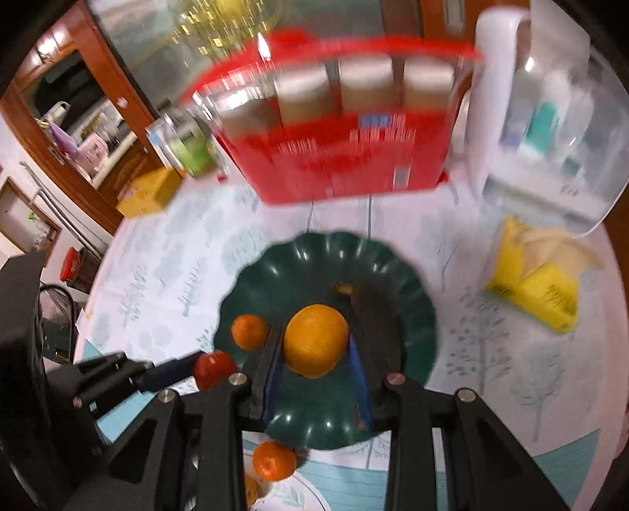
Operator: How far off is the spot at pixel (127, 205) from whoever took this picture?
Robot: Approximately 444 millimeters.
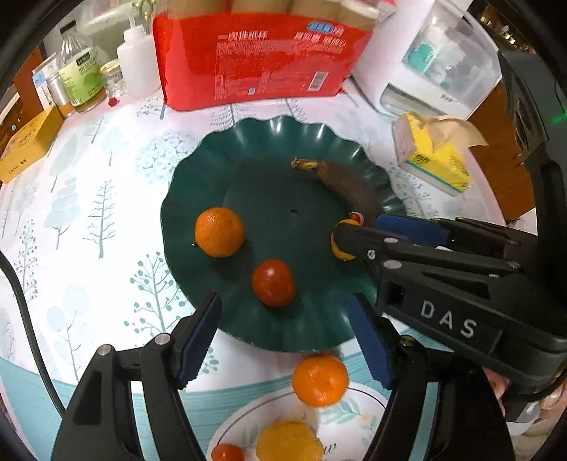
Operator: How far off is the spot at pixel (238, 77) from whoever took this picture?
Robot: Approximately 213 millimeters.
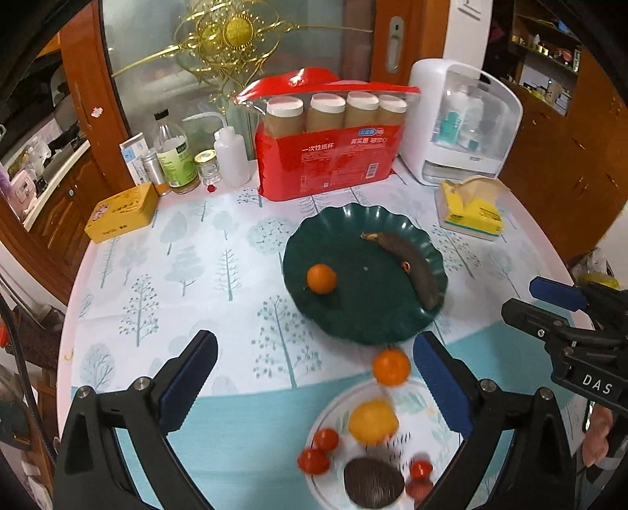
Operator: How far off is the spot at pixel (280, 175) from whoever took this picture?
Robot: Approximately 385 millimeters.
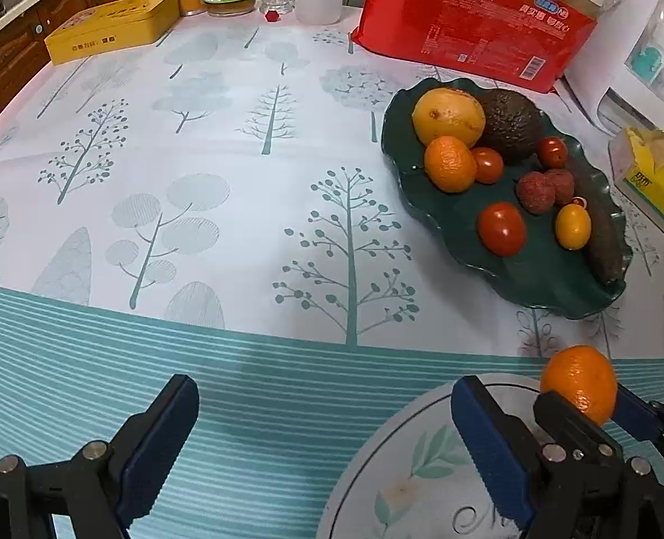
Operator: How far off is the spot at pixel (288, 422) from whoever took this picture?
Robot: Approximately 161 millimeters.
